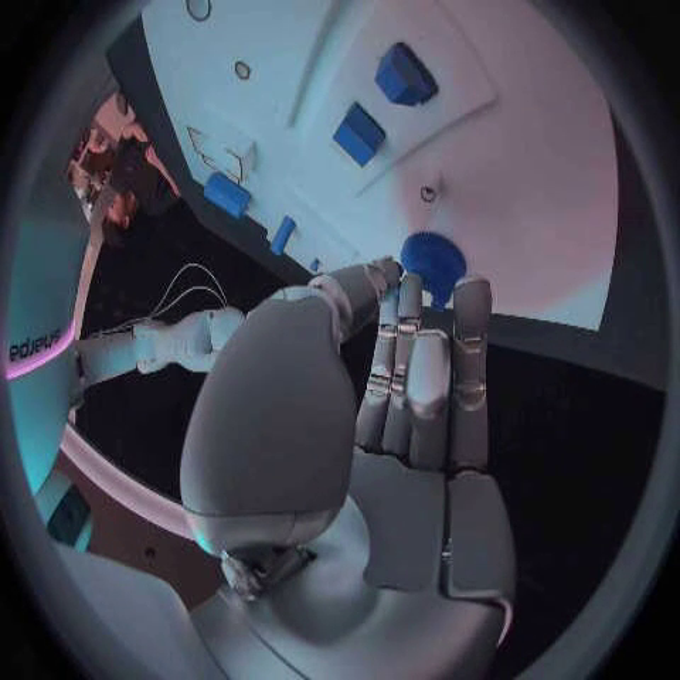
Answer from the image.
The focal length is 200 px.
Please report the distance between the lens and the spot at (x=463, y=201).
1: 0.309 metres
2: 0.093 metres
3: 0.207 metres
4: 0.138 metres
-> 2
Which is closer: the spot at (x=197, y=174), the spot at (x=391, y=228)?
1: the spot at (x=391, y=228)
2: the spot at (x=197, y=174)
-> 1
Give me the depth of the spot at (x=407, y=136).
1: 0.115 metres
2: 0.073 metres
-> 2
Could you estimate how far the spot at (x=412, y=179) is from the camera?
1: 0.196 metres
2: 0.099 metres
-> 2
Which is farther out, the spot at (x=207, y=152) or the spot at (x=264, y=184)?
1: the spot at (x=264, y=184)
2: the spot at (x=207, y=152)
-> 1
